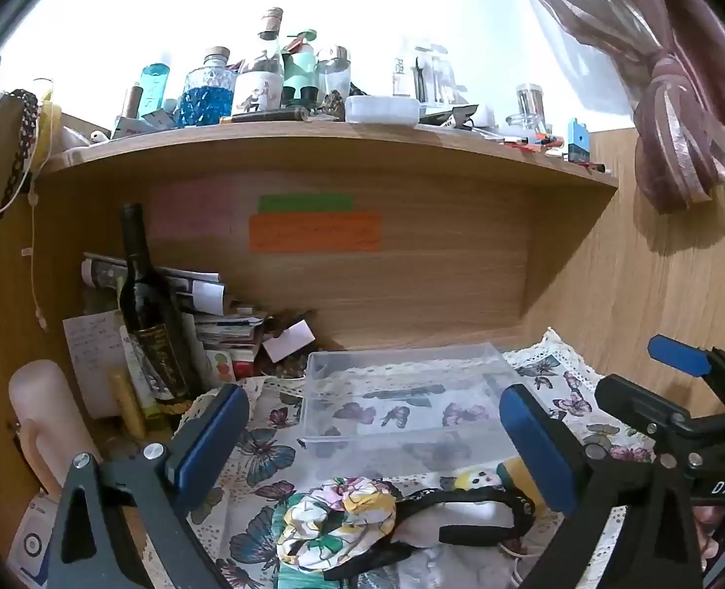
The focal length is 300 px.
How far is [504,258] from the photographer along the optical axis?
54.3cm

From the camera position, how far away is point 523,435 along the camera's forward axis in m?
0.078

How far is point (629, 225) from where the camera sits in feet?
0.985

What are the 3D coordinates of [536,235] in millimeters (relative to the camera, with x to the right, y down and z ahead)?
(341, -118, 516)

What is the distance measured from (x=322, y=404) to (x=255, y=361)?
11.0 centimetres

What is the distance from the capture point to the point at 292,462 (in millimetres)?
288

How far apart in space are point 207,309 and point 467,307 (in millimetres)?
447

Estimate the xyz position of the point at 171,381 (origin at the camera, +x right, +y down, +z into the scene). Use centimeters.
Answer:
(-21.5, 9.5, 28.0)

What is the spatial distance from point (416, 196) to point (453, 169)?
3.88 inches

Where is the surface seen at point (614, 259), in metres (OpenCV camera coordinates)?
(0.378, -0.056, 0.336)

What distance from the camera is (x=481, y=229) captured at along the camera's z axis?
51.7 centimetres

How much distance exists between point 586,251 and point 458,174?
9.81 inches

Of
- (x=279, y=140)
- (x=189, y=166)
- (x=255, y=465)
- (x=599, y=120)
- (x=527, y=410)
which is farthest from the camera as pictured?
(x=599, y=120)

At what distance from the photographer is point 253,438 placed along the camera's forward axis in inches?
12.56

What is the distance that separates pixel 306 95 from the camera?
11.70 inches

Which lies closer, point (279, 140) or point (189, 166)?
point (279, 140)

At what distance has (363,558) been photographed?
136 mm

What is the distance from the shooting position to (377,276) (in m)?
0.503

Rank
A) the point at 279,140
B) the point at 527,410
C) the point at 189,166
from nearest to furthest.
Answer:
the point at 527,410 < the point at 279,140 < the point at 189,166

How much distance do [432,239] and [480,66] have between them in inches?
15.11

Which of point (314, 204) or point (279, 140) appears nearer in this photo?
point (279, 140)

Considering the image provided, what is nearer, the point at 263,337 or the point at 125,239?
the point at 125,239

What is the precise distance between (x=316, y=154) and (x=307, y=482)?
0.350m
